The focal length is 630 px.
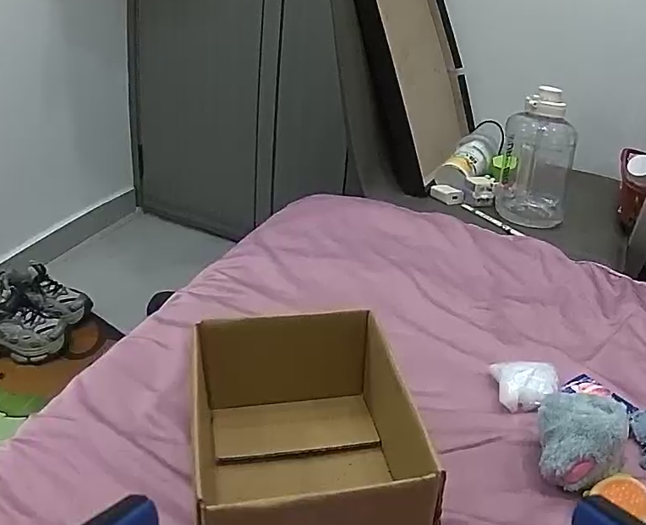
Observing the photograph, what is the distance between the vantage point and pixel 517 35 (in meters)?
1.21

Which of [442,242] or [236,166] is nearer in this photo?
[442,242]

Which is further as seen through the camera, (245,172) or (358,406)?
(245,172)

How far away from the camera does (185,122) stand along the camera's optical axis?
5.666ft

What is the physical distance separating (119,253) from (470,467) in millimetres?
1406

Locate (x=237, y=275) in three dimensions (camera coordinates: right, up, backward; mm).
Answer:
(-102, -14, -749)

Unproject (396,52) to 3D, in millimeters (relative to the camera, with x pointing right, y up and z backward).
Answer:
(123, 374, -1070)

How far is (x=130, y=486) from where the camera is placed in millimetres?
469

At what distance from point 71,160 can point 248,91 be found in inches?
20.74

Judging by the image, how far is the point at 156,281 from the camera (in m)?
1.59

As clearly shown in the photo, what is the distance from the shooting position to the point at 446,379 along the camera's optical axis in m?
0.60

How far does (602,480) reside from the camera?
44.3cm

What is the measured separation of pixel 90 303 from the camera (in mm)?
1387

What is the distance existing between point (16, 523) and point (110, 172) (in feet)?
4.93

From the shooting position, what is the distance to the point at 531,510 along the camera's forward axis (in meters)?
0.45

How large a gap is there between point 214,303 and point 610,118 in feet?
3.04

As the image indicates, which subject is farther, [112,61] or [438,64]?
[112,61]
